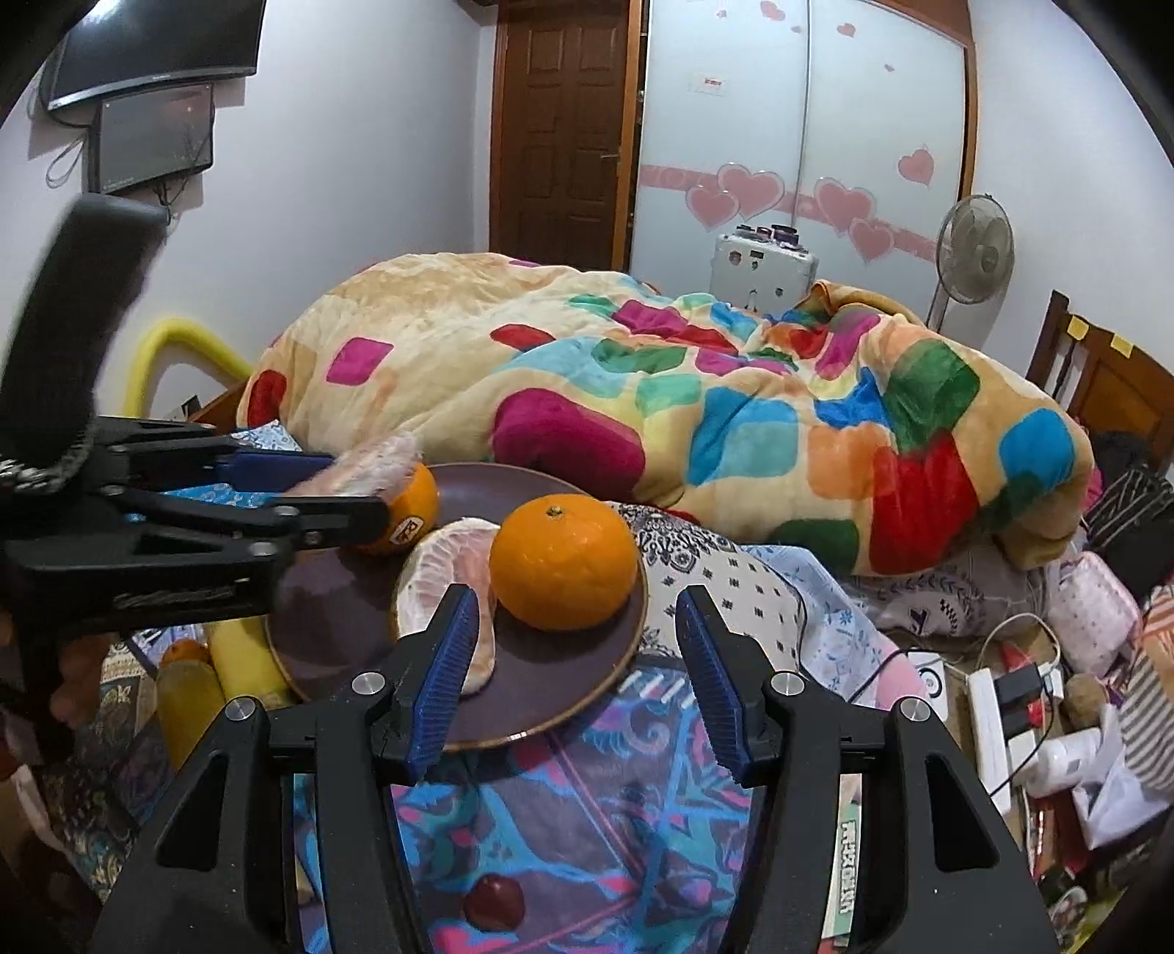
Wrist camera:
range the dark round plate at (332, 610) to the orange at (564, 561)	127 mm
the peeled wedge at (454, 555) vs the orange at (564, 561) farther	The peeled wedge
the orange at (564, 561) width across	66 mm
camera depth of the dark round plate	204 mm
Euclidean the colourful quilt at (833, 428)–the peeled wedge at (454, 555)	449 mm
